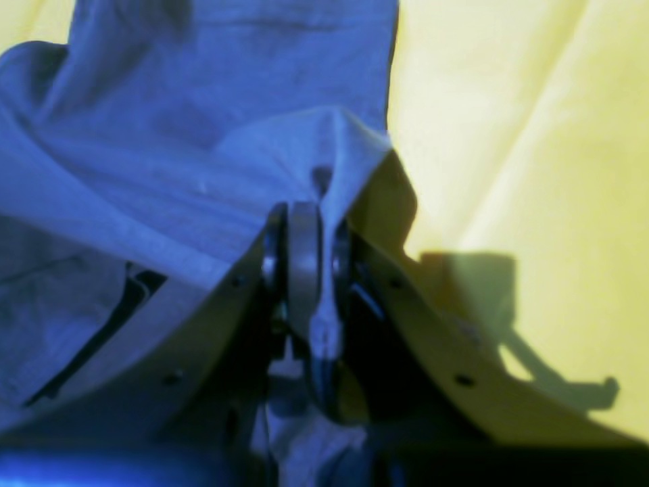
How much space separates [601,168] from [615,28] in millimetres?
65

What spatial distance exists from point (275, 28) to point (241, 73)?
0.025 m

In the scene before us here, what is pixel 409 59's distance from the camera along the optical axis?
0.179m

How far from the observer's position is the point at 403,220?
0.586 ft

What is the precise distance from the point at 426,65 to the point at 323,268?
0.435ft

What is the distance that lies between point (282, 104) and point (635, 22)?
0.167 m

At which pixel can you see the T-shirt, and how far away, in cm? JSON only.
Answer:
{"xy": [116, 170], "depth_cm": 16.8}

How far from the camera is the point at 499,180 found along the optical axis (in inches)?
6.98

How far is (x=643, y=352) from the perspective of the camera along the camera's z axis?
17.4cm

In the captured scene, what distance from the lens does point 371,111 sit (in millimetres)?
171

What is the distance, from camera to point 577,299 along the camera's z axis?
0.576 ft

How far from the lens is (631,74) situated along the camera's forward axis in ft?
0.567

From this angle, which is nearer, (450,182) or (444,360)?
(444,360)

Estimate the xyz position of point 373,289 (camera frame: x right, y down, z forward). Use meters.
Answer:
(0.011, 0.010, 0.084)

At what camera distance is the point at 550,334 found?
0.579ft

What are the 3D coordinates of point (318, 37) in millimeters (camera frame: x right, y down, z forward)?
(-3, -93, 167)

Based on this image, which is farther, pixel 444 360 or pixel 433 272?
pixel 433 272

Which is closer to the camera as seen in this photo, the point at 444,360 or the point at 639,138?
the point at 444,360
